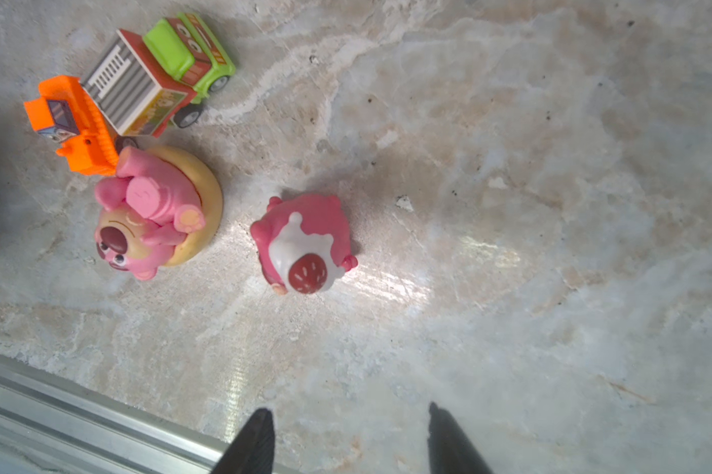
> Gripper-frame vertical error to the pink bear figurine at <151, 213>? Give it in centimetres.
2.5 cm up
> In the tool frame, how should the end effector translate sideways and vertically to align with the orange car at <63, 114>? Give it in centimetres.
12.8 cm left / 6.3 cm up
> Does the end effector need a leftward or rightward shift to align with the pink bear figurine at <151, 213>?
left
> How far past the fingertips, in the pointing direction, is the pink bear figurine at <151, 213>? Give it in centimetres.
about 8.1 cm
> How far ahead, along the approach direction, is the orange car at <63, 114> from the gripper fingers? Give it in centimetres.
about 10.1 cm
